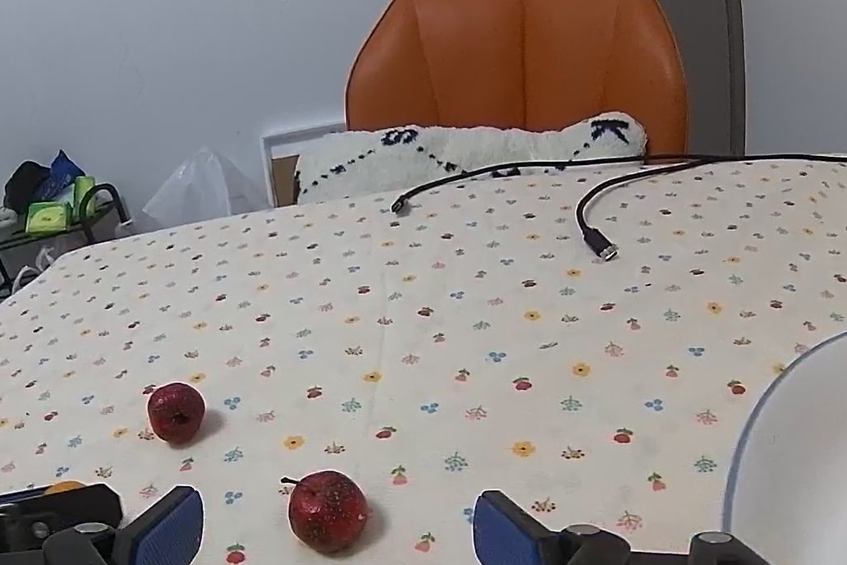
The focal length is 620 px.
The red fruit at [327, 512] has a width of 2.6 centimeters.
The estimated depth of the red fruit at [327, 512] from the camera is 18.4 centimeters.
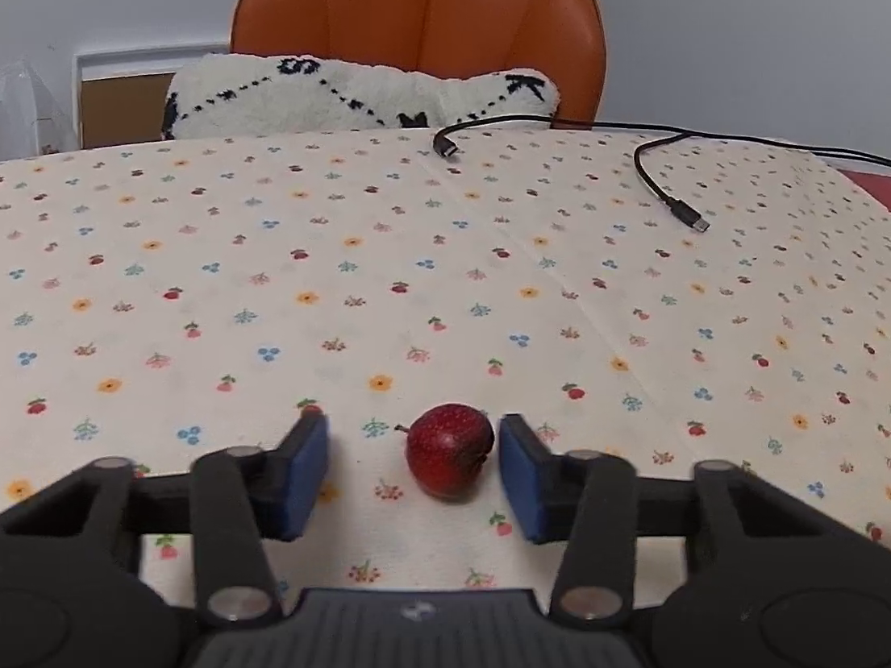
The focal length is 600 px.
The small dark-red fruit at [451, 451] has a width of 2.3 centimeters.
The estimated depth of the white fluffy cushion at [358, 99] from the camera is 67.3 centimeters.
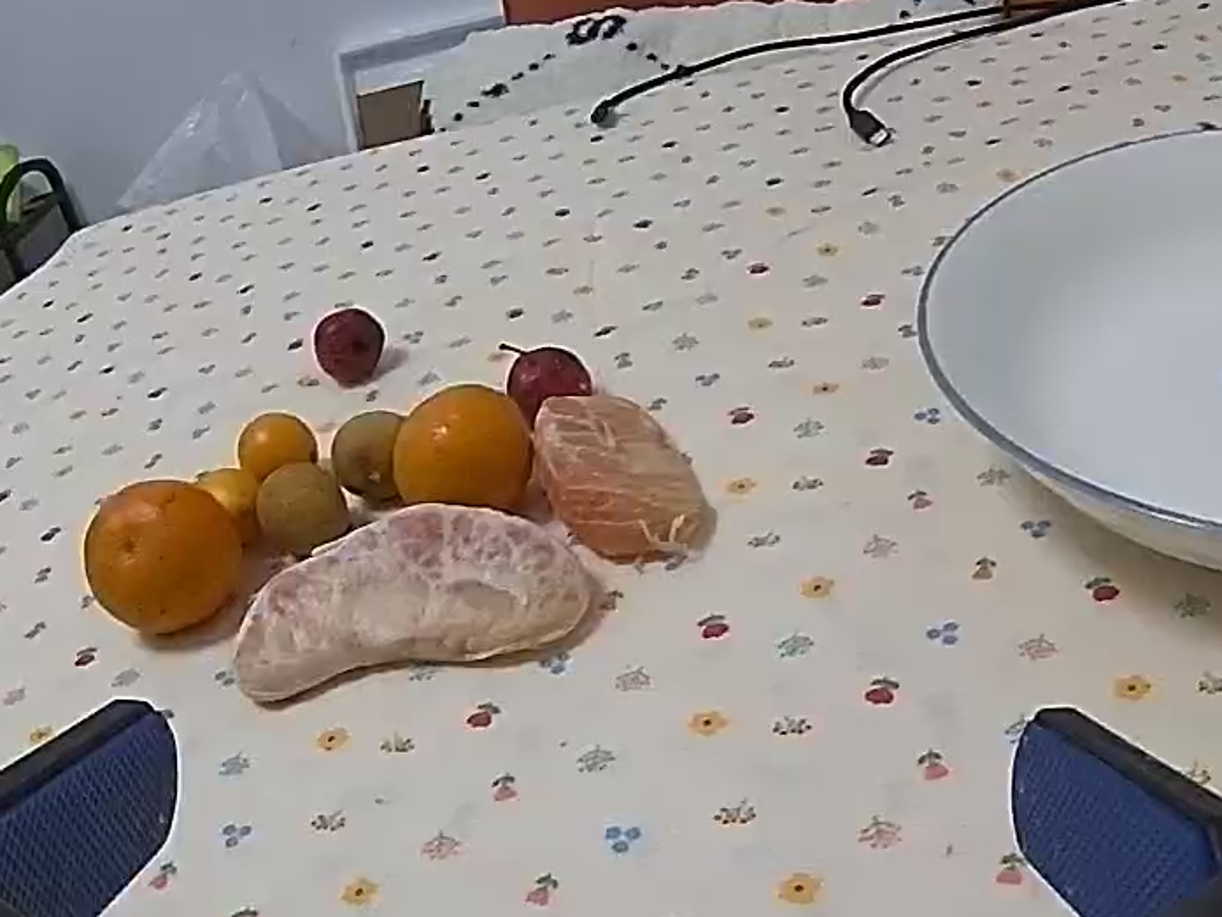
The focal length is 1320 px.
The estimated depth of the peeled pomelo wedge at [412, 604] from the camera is 31.4 centimeters.
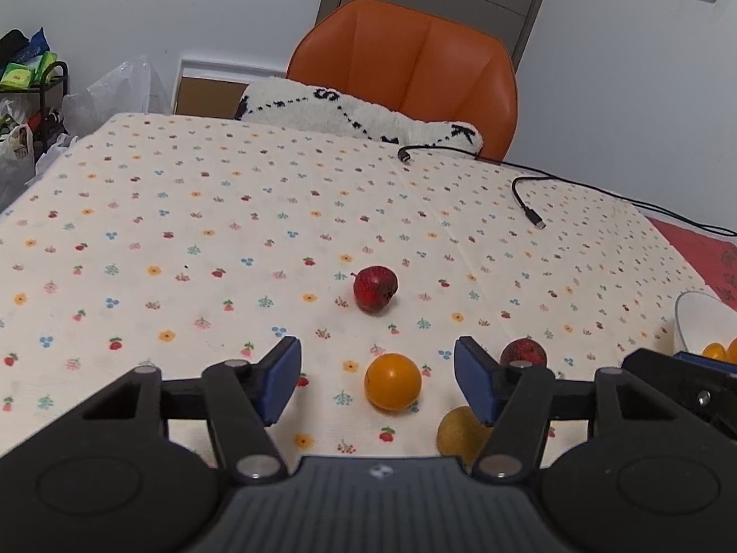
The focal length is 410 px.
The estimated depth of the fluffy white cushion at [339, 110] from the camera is 74.0 centimeters.
